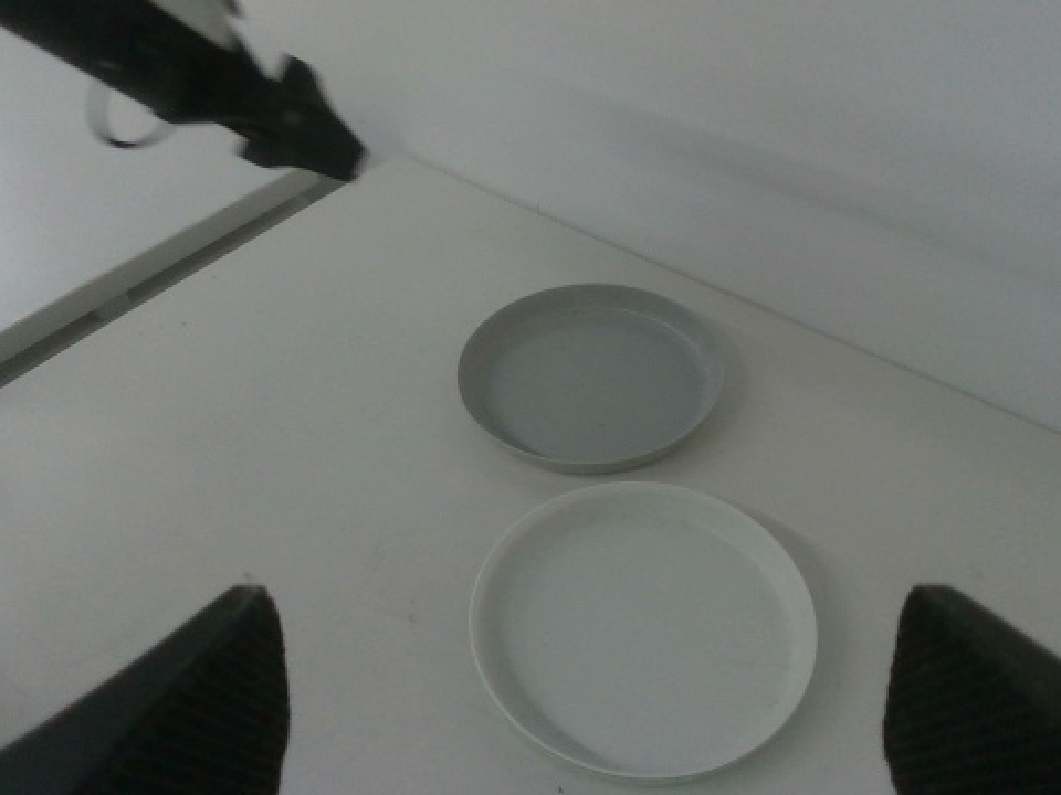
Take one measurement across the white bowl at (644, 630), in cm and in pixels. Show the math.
Actual size ~ 18.5 cm
Edges: (483, 570), (805, 693)
Size in pixels = sqrt((805 - 483)**2 + (693 - 570)**2) = 345 px
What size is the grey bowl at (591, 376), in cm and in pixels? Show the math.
Actual size ~ 18.6 cm
Edges: (458, 378), (723, 378)
Size in pixels = 723 - 458 = 265 px
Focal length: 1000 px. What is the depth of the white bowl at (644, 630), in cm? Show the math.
Distance from the camera = focal length * actual size / size in pixels = 1000 * 18.5 / 345 = 53.6 cm
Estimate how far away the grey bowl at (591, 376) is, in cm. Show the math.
Distance from the camera = focal length * actual size / size in pixels = 1000 * 18.6 / 265 = 70.2 cm
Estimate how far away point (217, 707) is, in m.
0.097
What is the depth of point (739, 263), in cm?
75.4
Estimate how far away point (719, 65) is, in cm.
66.6
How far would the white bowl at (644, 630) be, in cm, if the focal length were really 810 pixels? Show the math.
Distance from the camera = focal length * actual size / size in pixels = 810 * 18.5 / 345 = 43.4 cm
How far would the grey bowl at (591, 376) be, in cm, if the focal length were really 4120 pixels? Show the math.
Distance from the camera = focal length * actual size / size in pixels = 4120 * 18.6 / 265 = 289.2 cm
